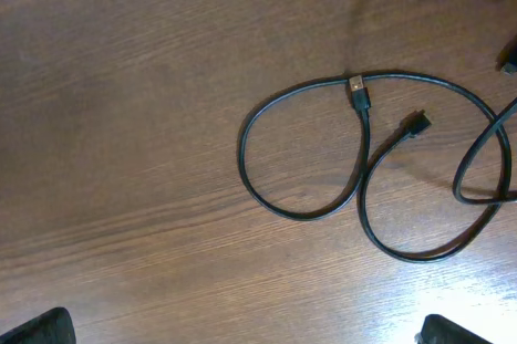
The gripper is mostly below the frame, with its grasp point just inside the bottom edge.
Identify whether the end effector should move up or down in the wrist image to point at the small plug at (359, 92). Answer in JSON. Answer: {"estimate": "up"}
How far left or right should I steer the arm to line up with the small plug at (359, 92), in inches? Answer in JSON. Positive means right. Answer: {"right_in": 4.0}
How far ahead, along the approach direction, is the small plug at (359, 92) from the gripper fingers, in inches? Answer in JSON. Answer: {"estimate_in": 11.1}
